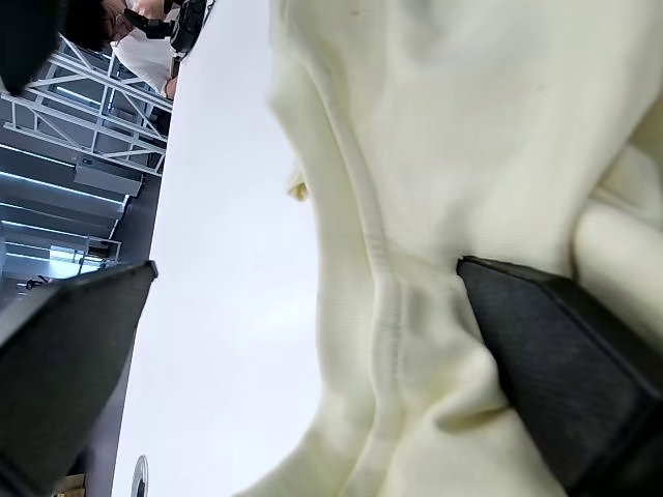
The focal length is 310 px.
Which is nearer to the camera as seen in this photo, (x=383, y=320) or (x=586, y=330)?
(x=586, y=330)

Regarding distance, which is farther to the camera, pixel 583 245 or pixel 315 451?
pixel 315 451

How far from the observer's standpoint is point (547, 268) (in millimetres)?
67

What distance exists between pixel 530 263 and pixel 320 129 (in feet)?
0.253

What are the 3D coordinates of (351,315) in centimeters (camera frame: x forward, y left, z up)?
(9.5, -0.7, -1.6)

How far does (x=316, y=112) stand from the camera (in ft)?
0.361

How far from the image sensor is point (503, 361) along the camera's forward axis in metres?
0.067

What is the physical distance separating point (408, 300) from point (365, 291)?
1.5cm

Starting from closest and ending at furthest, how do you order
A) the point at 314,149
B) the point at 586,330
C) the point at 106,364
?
the point at 586,330
the point at 106,364
the point at 314,149

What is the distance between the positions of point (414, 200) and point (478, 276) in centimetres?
3.0

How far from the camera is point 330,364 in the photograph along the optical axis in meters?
0.092

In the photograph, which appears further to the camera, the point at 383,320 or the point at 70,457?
the point at 383,320

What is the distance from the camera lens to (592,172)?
0.210 ft

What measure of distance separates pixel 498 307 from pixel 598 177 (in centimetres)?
3.2

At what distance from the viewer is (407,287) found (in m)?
0.088

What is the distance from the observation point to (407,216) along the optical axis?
9.4 centimetres

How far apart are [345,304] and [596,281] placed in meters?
0.059

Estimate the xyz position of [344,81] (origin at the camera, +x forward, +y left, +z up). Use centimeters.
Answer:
(11.1, -0.5, 6.3)

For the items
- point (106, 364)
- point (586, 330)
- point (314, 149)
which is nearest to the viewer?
point (586, 330)

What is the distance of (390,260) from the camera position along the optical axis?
0.307 feet

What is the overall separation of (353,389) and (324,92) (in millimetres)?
97

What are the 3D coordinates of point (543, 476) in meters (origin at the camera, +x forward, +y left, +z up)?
(0.059, -0.041, -0.041)

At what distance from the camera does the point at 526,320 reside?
0.199 feet
